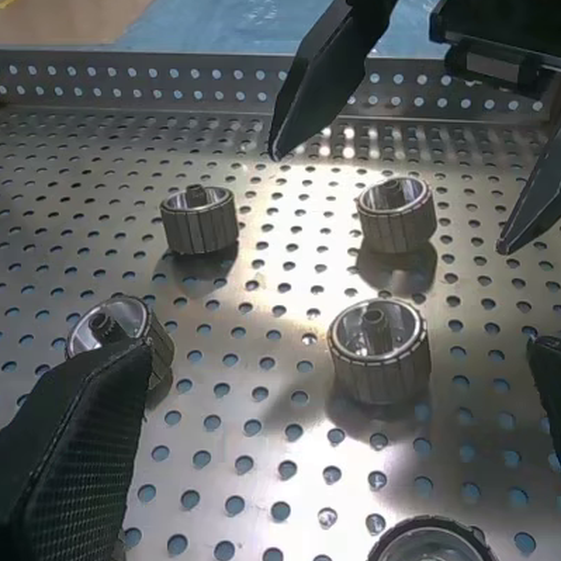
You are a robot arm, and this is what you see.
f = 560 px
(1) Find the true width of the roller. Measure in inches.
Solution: 1.3 in
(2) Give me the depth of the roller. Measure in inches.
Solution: 7.8 in
